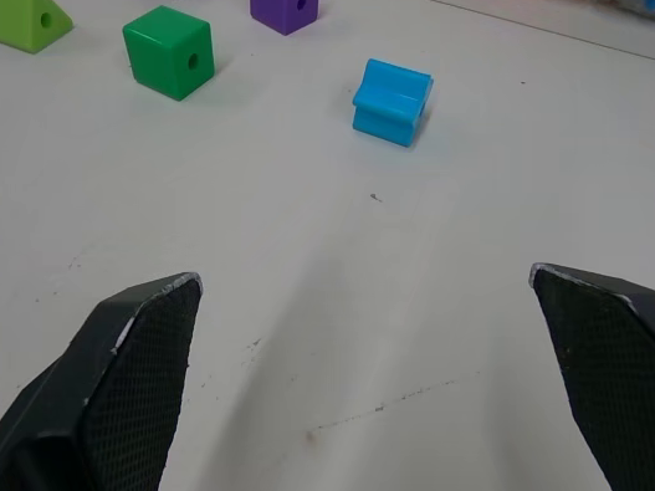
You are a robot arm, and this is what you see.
1. Do you know how wide the blue block at pixel x=390, y=97 is in cm?
About 3.1 cm.
2. how wide is the dark green block at pixel x=169, y=46, more than 7.5 cm? Return a boolean.
False
3. what is distance of the light green block at pixel x=26, y=21 to the camera
I need it in cm.
About 25.4 cm from the camera.
